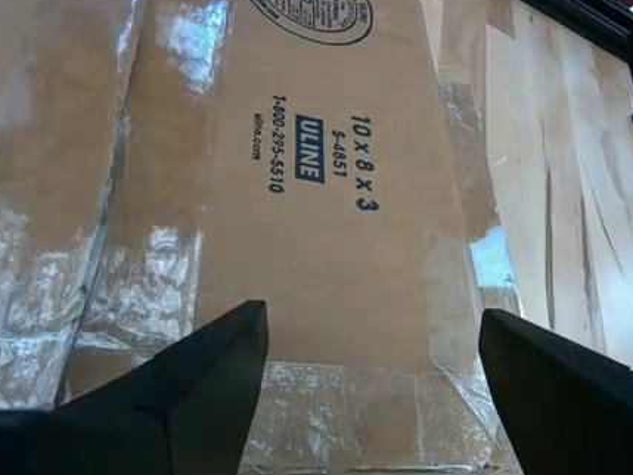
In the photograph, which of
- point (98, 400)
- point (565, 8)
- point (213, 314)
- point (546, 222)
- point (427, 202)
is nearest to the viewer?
point (98, 400)

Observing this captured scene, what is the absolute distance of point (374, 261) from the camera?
13.6 centimetres

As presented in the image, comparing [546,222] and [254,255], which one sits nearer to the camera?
[254,255]

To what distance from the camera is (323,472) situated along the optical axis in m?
0.108

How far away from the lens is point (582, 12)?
420 mm

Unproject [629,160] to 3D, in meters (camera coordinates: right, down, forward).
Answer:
(0.230, -0.057, 0.345)

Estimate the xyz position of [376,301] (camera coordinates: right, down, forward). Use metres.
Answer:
(0.017, 0.018, 0.130)

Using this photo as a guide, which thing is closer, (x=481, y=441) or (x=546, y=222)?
(x=481, y=441)

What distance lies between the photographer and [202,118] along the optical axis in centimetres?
14.1

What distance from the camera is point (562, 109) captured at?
34.2 cm

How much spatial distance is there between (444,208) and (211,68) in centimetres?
8.7

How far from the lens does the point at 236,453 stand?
0.287 ft

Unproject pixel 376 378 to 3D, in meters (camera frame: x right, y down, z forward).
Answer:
(0.015, 0.036, 0.120)

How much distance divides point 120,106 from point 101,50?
0.076 feet

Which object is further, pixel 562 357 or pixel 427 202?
pixel 427 202

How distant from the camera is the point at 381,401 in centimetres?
11.7

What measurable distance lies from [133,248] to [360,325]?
6.0 cm

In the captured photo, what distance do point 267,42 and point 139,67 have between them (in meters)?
0.044

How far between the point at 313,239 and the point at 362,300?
0.021 metres

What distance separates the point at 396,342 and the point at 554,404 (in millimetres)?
54

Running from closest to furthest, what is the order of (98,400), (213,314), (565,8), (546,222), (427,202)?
(98,400) → (213,314) → (427,202) → (546,222) → (565,8)

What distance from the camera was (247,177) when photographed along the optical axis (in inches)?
5.34

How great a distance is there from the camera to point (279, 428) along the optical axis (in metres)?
0.108
